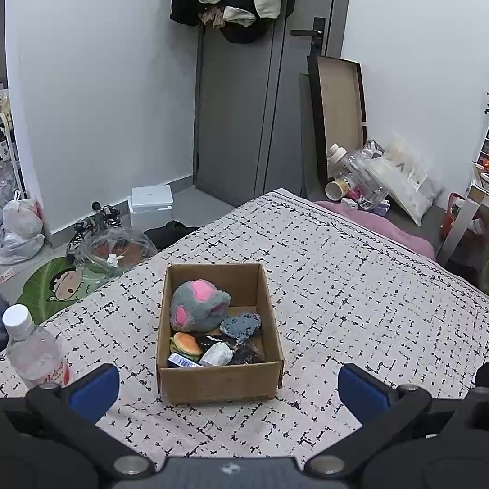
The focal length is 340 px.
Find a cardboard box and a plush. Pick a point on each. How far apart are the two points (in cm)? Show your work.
Cardboard box: at (244, 281), depth ≈ 54.4 cm
Plush: at (199, 308), depth ≈ 48.0 cm
Difference across the image ≈ 7.8 cm
Depth difference = 54.4 - 48.0 = 6.4 cm
Straight-line distance = √(difference across the image² + depth difference²) = √(7.8² + 6.4²) = 10.1 cm
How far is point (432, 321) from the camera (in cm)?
56.4
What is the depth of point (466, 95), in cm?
76.0
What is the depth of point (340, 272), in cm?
66.5
